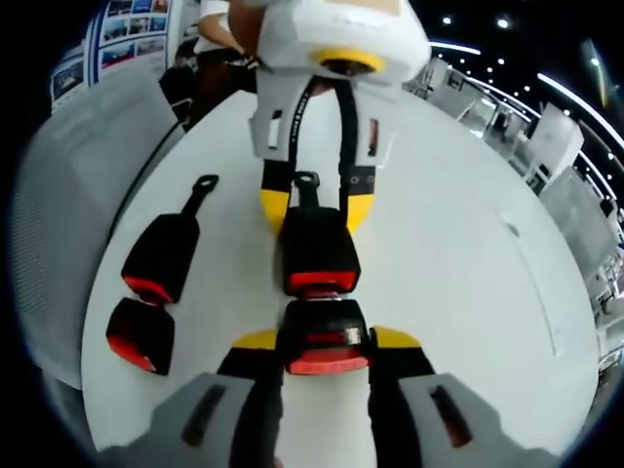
[request] distance from camera to pixel <466, 347>, in inches? Answer in a sentence.
[reply] From the viewpoint of this photo, pixel <466, 347> is 5.1 in away.
[request] Quick one: pixel <449, 218> or pixel <340, 272>, which is farther out from the camera? Answer in a sentence.
[reply] Between pixel <449, 218> and pixel <340, 272>, the one that lies farther from the camera is pixel <449, 218>.
[request] Going by depth from the camera, is pixel <214, 216> the nearer one relative to pixel <274, 90>? (yes/no)
[reply] no
[request] From the camera, how far is pixel <438, 136>, in inches? Tell me briefly.
[reply] The photo places pixel <438, 136> at a depth of 18.9 in.
[request] In three-dimensional space, how far apart are pixel <449, 218> and pixel <466, 347>, in inches? Tell me briefly.
[reply] Between pixel <449, 218> and pixel <466, 347>, the distance is 6.6 in.
[request] Give the depth of pixel <324, 391> relative to the camera. In inches, please. Tell me briefly.
[reply] Pixel <324, 391> appears at a camera distance of 4.2 in.
